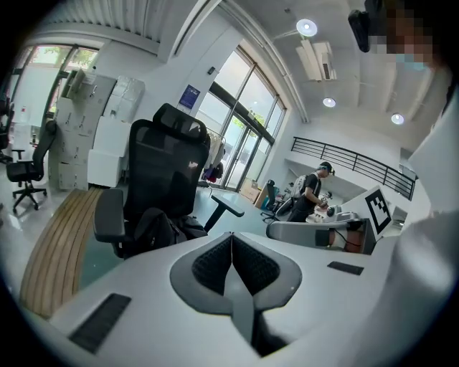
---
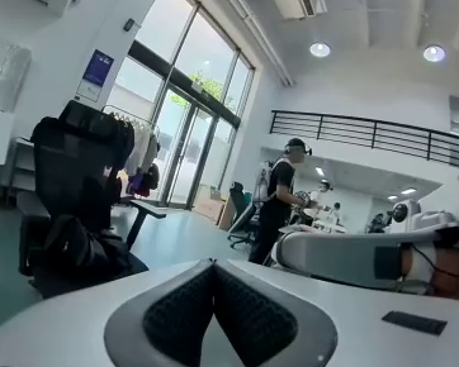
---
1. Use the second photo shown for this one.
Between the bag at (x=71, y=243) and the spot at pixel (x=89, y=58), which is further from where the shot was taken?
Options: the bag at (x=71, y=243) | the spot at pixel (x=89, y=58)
the spot at pixel (x=89, y=58)
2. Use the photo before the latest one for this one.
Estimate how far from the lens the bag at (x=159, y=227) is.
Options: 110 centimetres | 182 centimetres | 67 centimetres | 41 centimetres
41 centimetres
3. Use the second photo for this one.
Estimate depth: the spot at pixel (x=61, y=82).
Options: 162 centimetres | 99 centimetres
162 centimetres
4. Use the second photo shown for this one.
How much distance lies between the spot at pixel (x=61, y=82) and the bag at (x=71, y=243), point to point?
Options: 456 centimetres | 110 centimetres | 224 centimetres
224 centimetres
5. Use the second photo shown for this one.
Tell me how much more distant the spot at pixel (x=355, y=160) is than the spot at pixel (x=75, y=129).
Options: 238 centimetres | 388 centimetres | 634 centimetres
388 centimetres
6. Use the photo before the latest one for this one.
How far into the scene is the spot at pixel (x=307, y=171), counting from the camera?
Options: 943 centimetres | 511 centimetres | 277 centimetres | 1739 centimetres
511 centimetres
